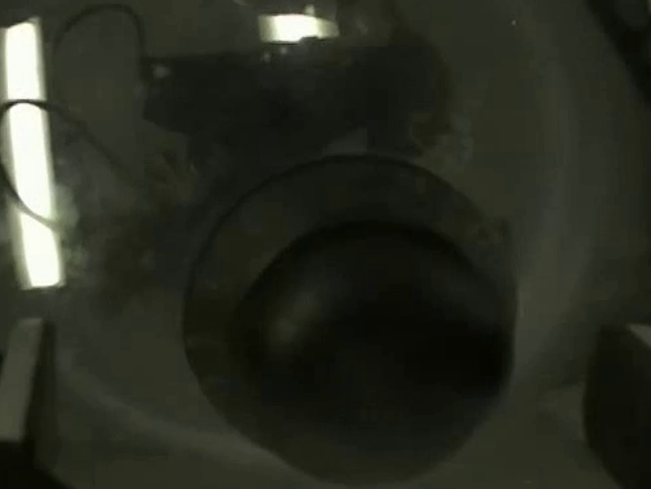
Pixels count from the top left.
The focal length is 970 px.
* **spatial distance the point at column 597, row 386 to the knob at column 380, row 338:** 35 millimetres.
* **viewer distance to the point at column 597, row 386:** 162 millimetres.
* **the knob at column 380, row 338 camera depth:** 155 millimetres.
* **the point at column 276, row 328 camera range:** 157 millimetres.
